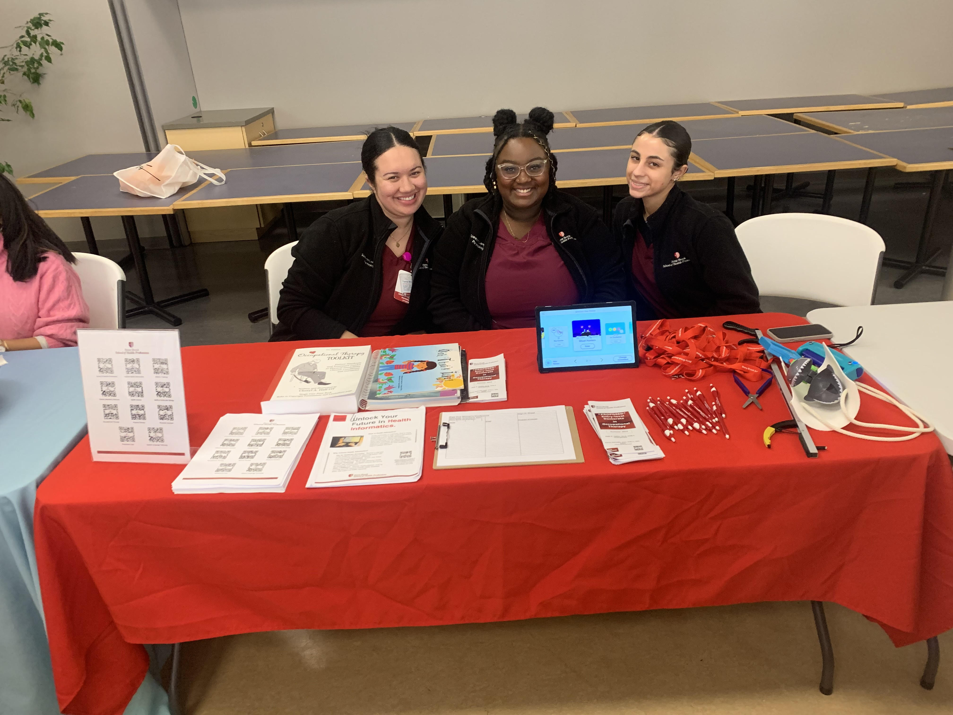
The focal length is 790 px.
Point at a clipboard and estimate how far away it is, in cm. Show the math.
Location: (516, 464)
Endpoints: (434, 459), (580, 443)
Size in pixels = √((580 − 434)² + (459 − 443)²) = 147 px
True size ≈ 30.9 cm
Distance from the camera = focal length × true size ÷ size in pixels = 790 × 30.9 ÷ 147 = 166.1 cm
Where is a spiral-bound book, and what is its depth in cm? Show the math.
Location: (413, 377)
Endpoints: (364, 386), (462, 369)
Size in pixels = √((462 − 364)² + (386 − 369)²) = 99 px
True size ≈ 23.4 cm
Distance from the camera = focal length × true size ÷ size in pixels = 790 × 23.4 ÷ 99 = 186.7 cm
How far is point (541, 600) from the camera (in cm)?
166.2
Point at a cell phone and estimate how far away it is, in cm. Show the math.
Location: (800, 333)
Endpoints: (768, 334), (832, 333)
Size in pixels = √((832 − 768)² + (334 − 333)²) = 64 px
True size ≈ 15.5 cm
Distance from the camera = focal length × true size ÷ size in pixels = 790 × 15.5 ÷ 64 = 191.3 cm
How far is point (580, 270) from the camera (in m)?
2.37
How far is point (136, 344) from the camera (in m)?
1.58
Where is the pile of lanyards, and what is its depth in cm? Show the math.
Location: (699, 353)
Endpoints: (638, 344), (770, 362)
Size in pixels = √((770 − 638)² + (362 − 344)²) = 133 px
True size ≈ 31.4 cm
Distance from the camera = focal length × true size ÷ size in pixels = 790 × 31.4 ÷ 133 = 186.5 cm
